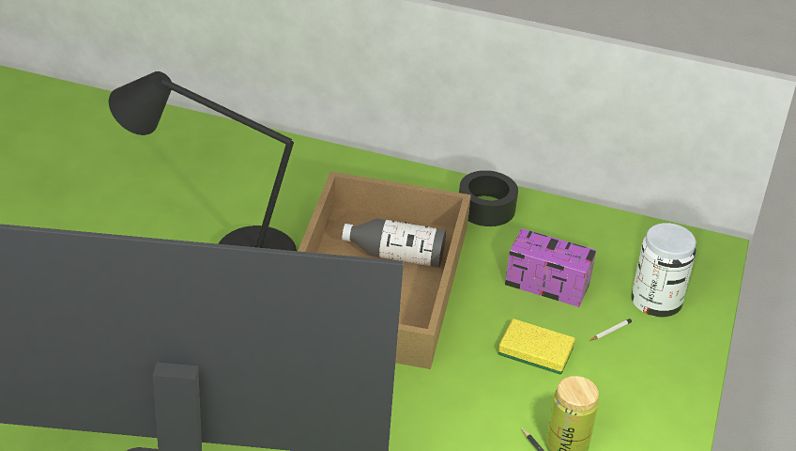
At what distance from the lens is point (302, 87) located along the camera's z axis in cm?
276.2

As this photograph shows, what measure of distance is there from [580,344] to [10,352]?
37.14 inches

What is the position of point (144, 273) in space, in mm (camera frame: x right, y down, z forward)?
(-316, 60, 1701)

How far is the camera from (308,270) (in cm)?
167.7

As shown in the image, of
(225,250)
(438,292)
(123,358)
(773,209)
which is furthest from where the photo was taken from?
(773,209)

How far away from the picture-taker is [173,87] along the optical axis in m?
2.225

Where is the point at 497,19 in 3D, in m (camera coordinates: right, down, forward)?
(0.185, -0.382, 2.535)

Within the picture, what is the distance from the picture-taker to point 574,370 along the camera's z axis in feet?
7.309

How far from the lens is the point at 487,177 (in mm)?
2554

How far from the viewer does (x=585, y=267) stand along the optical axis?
2.311m

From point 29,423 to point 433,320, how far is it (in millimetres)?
653

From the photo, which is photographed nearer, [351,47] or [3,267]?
[3,267]

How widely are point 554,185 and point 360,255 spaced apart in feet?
1.628

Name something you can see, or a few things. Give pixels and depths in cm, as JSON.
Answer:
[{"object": "sponge", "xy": [536, 346], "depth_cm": 223.2}, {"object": "box", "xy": [550, 267], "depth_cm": 232.2}]

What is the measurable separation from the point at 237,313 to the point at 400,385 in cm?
51.3

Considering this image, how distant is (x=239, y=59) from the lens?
2.769 metres

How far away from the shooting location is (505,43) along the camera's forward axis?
2558mm

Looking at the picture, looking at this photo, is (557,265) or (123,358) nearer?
(123,358)
